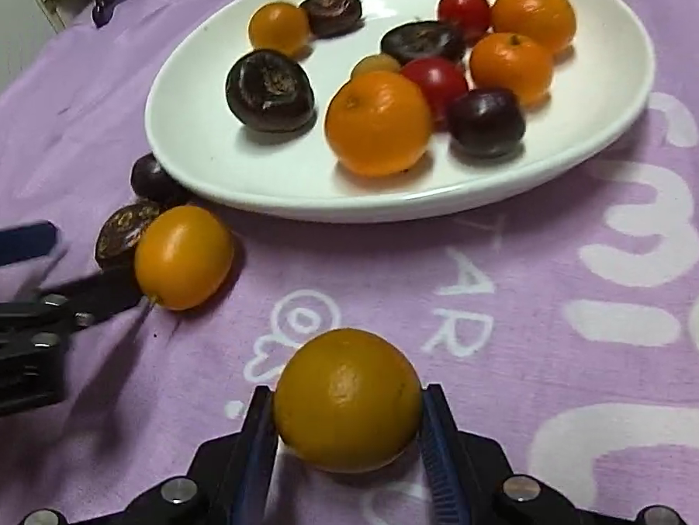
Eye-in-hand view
[request] After mirroring the image horizontally, which of the two has the larger x coordinate, the orange located at x=378, y=123 or the dark fruit located at x=270, y=92?
[reply] The dark fruit
[request] To push the dark fruit located at x=270, y=92 closer to the orange located at x=378, y=123, which way in the camera image should the gripper shove it, right or left?
[reply] Right
